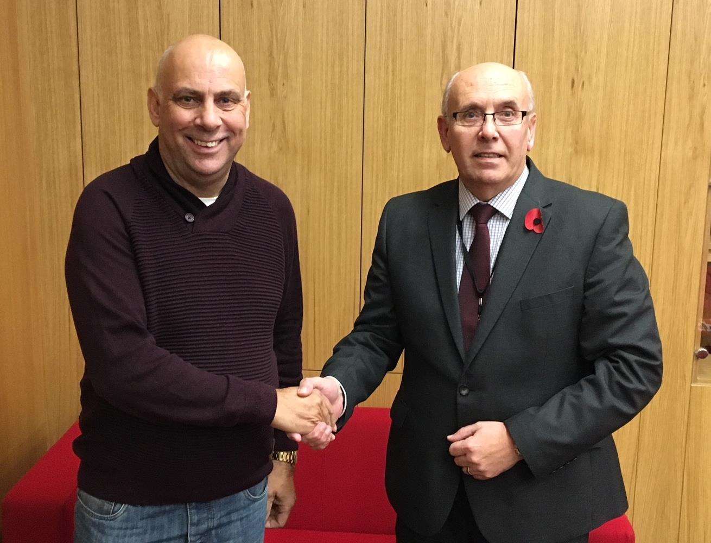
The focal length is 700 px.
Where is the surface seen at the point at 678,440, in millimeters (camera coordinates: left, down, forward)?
(-1291, 675, 2785)

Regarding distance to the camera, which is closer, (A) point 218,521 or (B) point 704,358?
(A) point 218,521

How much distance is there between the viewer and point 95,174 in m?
2.73

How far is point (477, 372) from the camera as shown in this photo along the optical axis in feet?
5.01

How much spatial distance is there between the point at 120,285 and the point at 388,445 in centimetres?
77

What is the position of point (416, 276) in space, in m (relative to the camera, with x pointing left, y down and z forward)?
(-0.14, 0.01, 1.64)

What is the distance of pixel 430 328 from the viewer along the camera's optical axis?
1586 mm

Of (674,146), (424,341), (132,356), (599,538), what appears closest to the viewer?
(132,356)

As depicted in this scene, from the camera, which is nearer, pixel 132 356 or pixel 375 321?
pixel 132 356

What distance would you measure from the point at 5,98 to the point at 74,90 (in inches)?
10.1

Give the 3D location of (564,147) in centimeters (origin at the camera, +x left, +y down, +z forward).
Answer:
(-80, -47, 266)

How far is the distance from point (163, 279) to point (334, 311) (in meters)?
1.43

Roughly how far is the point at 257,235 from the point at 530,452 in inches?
29.8

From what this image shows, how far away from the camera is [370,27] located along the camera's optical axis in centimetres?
261

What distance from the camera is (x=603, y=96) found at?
262 cm

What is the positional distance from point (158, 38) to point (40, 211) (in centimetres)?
83

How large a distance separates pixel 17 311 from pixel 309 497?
1.30m

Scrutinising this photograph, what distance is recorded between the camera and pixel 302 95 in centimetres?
266

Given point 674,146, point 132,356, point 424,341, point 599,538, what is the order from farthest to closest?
point 674,146 > point 599,538 > point 424,341 > point 132,356

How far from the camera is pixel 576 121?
264cm

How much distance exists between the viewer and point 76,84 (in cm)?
267

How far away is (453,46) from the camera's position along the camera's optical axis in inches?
102

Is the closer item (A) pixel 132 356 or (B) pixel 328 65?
(A) pixel 132 356
